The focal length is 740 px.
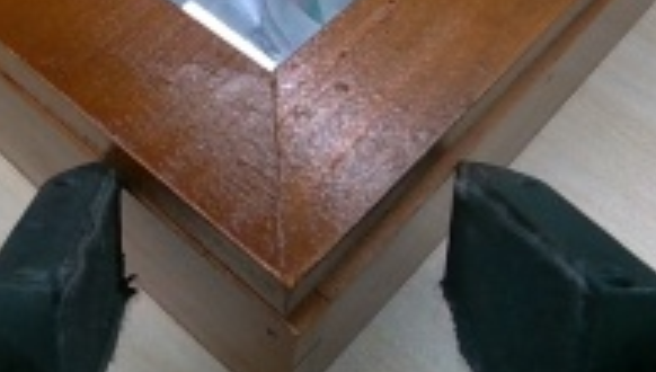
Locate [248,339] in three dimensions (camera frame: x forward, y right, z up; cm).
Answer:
(9.9, -1.1, -2.1)

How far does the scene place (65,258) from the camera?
0.07 meters

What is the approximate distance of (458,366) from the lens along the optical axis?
147mm

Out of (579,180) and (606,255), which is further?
(579,180)

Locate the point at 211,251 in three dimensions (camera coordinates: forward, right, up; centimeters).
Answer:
(8.2, -1.3, -0.7)

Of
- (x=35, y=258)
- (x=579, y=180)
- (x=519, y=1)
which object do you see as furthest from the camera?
(x=579, y=180)

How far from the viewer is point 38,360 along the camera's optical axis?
6.6 centimetres

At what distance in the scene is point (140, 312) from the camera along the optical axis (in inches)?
5.71

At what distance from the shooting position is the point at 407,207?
0.09 m

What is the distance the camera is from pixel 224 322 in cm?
10.0

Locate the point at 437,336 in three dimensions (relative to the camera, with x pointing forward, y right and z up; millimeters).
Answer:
(149, 21, -29)

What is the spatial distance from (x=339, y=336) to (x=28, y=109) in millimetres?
54

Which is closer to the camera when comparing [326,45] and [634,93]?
[326,45]

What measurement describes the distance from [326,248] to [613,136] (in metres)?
0.12

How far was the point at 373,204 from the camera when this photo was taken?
0.08 m

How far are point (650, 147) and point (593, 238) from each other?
0.349 feet

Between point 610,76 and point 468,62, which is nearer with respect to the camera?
point 468,62

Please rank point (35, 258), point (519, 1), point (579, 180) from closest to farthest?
point (35, 258) < point (519, 1) < point (579, 180)

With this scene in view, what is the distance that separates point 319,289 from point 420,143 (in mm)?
19

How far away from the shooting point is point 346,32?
86 mm

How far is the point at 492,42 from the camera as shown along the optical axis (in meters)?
0.09

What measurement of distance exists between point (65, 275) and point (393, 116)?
0.126ft

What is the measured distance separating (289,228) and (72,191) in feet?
0.09
